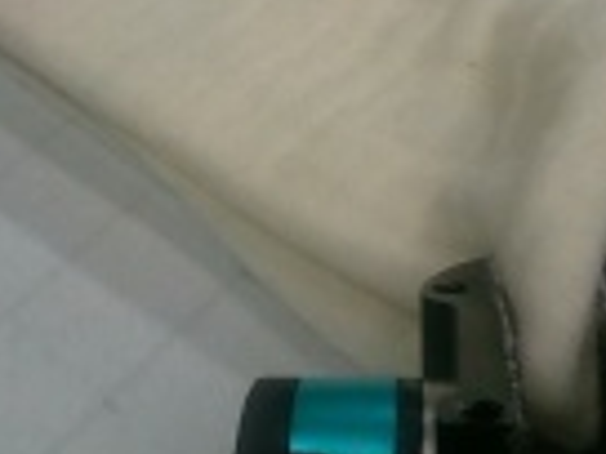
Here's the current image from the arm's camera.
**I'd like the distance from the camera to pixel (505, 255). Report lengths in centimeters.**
Relative to the camera, pixel (505, 255) sits at a depth of 9.6 centimeters.

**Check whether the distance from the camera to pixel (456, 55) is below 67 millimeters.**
no

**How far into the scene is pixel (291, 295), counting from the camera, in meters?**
Pixel (291, 295) lies at roughly 0.113 meters from the camera.

